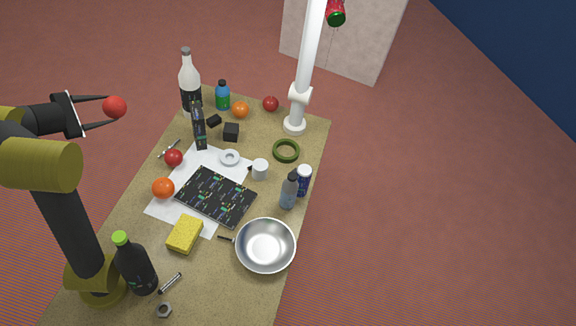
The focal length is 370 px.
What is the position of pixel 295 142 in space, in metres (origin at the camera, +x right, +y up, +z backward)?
(0.027, 0.076, -1.414)

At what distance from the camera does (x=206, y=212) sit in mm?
1203

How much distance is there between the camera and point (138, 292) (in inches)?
40.04

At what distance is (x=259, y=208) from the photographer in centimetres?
125.5

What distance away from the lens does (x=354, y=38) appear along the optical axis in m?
2.63

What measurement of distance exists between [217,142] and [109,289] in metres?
0.64

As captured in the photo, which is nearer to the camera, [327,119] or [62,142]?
[62,142]

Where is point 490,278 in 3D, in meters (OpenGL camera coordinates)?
(1.093, -0.623, -2.025)

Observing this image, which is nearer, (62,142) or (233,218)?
(62,142)

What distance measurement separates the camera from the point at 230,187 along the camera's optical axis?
4.173 feet

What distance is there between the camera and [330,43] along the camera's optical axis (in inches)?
107.76

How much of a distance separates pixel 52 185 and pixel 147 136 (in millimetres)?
1762

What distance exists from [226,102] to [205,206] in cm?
45.7

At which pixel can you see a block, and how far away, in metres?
(213,121), 1.427 metres

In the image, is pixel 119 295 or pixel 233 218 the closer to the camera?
pixel 119 295

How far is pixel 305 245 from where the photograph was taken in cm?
201.6

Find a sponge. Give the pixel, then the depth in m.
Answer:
(184,234), 1.126 m

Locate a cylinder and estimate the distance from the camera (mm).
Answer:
(259,169), 1275 mm

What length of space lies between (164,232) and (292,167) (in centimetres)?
49.4

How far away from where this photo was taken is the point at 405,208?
7.322 ft
